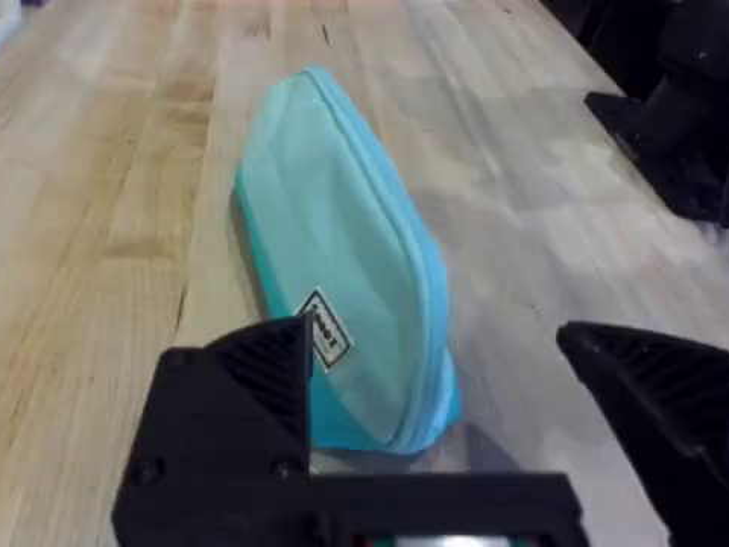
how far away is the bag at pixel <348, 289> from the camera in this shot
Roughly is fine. 207 millimeters
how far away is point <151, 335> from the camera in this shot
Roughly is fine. 268 millimeters
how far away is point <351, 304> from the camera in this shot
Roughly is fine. 209 millimeters
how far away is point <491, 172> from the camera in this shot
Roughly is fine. 462 millimeters
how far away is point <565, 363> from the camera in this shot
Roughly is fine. 326 millimeters
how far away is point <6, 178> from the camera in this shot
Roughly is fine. 320 millimeters
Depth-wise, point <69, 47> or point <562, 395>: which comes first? point <562, 395>
